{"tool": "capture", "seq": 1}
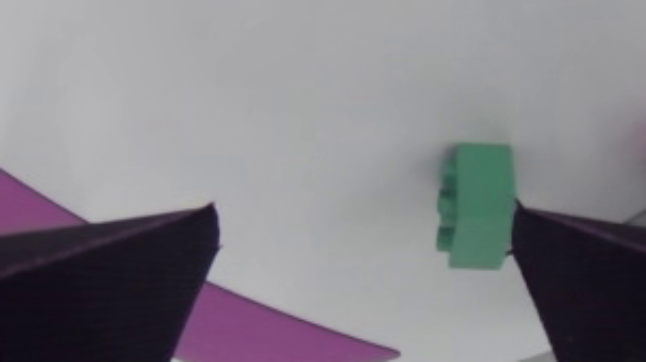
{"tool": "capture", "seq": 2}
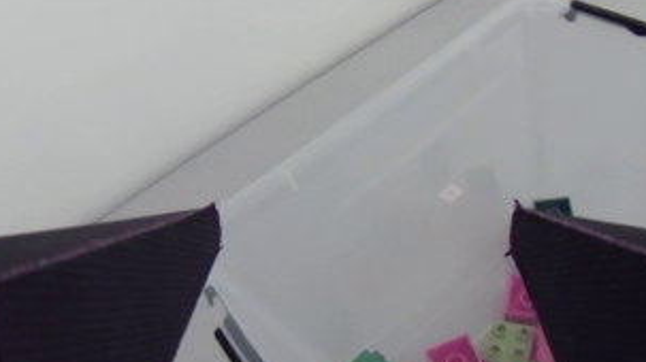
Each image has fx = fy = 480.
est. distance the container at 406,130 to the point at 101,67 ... 14.0 inches
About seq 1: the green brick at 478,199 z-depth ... 5.7 inches
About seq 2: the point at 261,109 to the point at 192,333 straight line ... 12.2 inches
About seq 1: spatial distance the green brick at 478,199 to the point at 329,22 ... 2.8 inches
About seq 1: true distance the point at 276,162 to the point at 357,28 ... 2.8 inches
